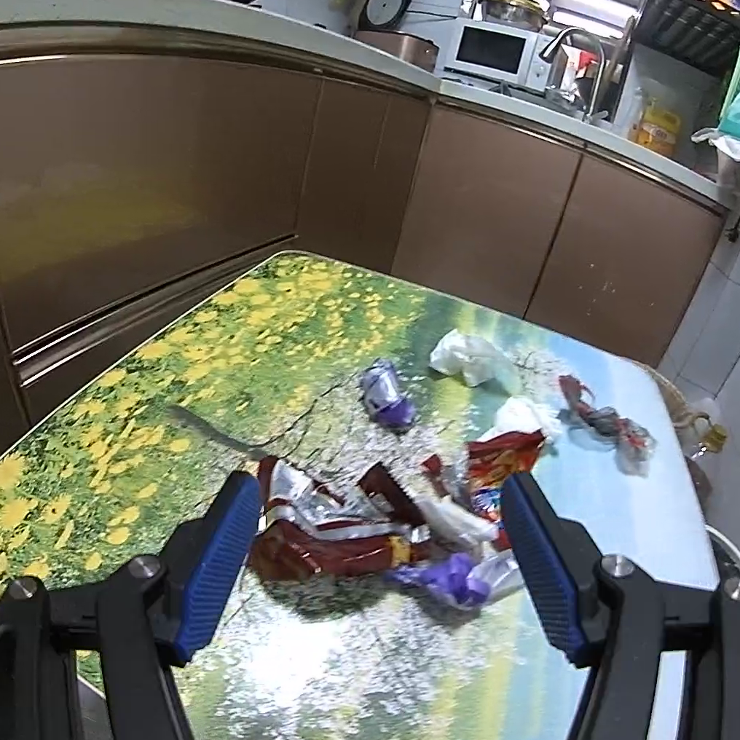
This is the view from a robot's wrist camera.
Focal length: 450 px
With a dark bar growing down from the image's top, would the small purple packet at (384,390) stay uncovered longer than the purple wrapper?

No

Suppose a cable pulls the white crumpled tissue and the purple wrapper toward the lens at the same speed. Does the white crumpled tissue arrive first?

No

